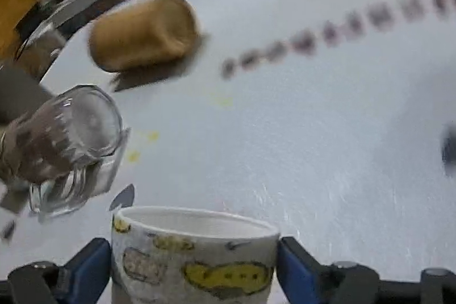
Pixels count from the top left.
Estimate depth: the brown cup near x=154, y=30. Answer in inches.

Maybe 16.2 inches.

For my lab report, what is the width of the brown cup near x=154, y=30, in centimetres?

Looks like 6.9 centimetres.

